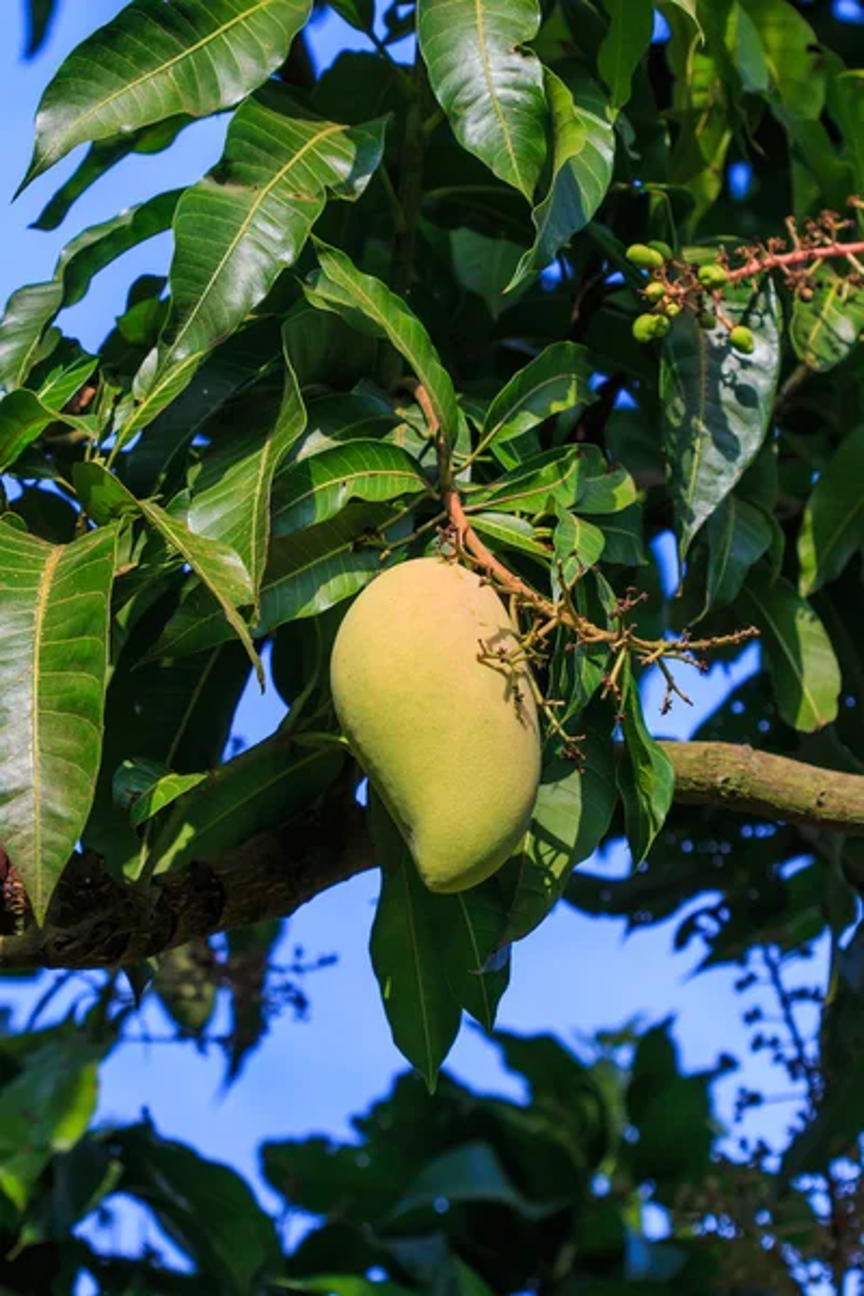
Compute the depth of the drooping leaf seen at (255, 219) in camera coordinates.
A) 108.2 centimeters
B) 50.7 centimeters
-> A) 108.2 centimeters
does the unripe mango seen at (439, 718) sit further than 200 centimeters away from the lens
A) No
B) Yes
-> A) No
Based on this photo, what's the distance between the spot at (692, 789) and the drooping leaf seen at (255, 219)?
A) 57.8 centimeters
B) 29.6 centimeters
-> B) 29.6 centimeters
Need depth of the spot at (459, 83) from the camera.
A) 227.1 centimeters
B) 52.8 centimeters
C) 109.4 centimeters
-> C) 109.4 centimeters
